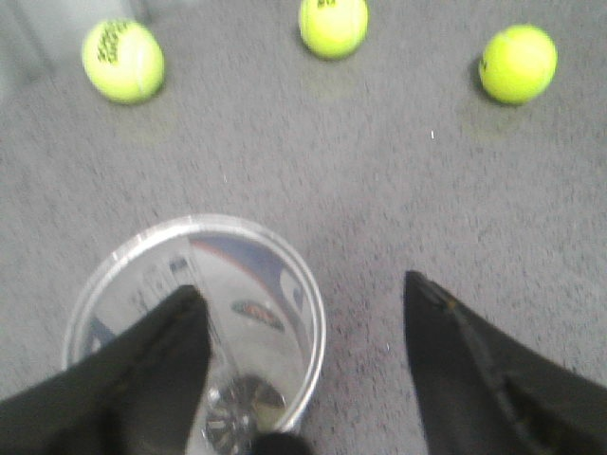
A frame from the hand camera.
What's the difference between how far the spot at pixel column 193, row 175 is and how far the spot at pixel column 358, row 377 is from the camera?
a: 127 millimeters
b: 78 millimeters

b

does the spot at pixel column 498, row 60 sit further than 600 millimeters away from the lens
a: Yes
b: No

b

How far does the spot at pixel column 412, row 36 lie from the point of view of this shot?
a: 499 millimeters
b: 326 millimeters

a

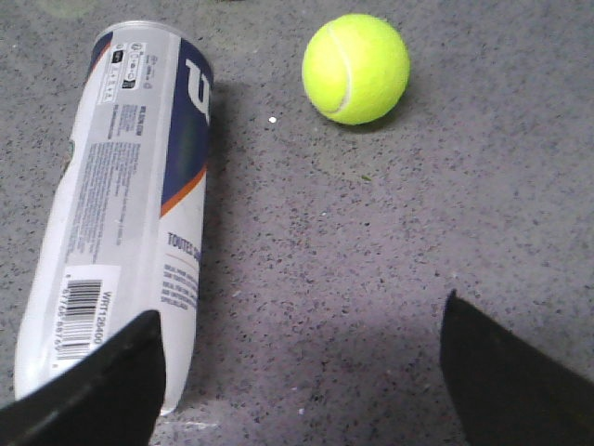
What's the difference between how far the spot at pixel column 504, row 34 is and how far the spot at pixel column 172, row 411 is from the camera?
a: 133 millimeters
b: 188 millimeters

a

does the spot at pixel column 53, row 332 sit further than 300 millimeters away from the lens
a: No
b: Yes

a

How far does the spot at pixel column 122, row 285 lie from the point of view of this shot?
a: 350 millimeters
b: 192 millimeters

b

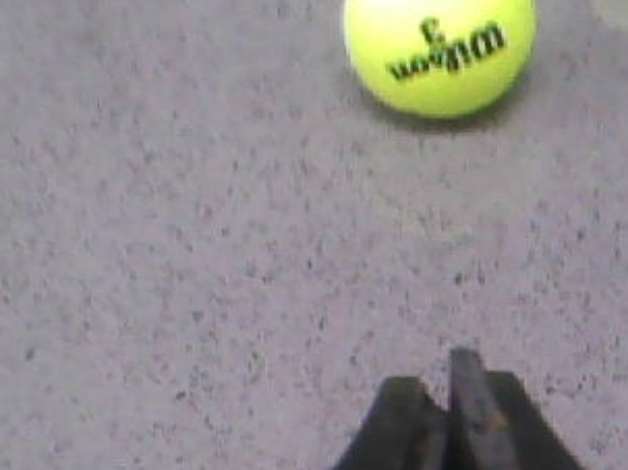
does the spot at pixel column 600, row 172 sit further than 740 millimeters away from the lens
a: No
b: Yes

a

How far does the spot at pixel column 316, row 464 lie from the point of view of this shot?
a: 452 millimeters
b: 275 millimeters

b

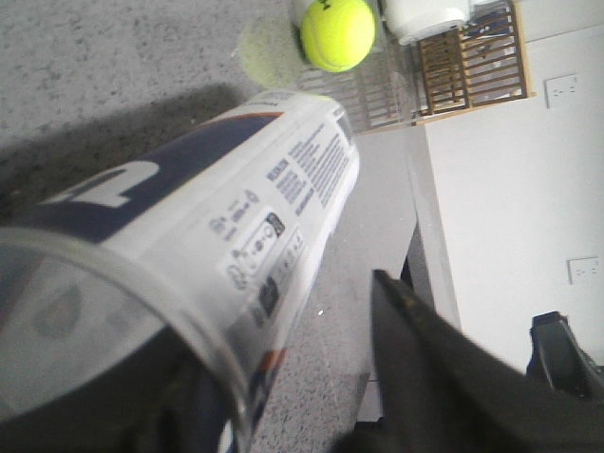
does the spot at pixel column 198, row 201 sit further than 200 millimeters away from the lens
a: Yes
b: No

b

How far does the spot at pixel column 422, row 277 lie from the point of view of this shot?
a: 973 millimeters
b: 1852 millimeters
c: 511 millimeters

a

